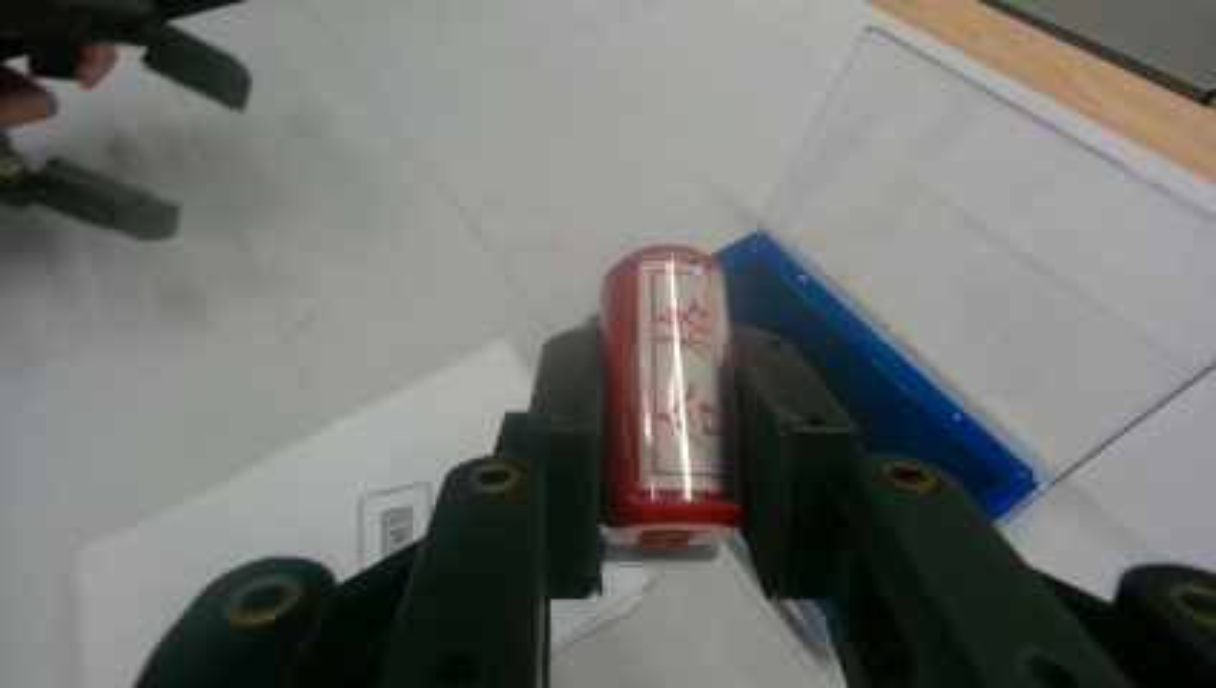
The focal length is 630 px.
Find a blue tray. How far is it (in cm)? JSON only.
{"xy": [873, 382], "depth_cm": 21.3}
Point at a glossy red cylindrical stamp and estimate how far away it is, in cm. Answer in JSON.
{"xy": [666, 391], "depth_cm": 8.9}
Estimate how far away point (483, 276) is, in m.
0.267
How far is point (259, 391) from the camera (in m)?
0.236
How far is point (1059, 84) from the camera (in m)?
0.371
